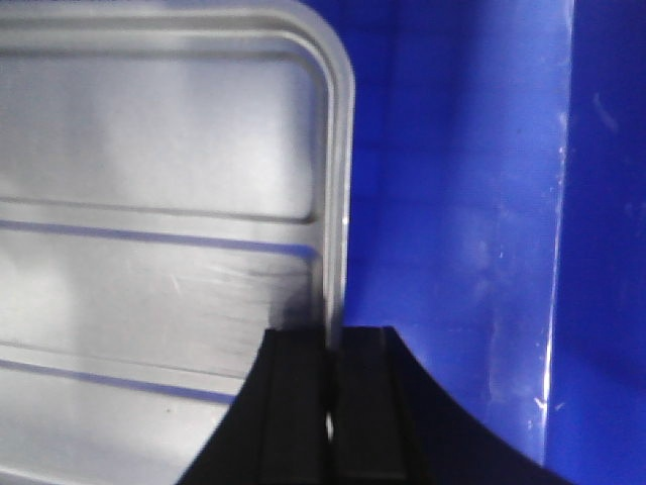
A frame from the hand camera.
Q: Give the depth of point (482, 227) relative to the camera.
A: 255 millimeters
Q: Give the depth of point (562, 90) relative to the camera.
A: 254 millimeters
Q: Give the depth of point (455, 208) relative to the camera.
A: 257 millimeters
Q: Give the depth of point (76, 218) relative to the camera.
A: 134 millimeters
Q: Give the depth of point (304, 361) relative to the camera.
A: 97 millimeters
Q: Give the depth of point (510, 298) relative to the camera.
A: 251 millimeters
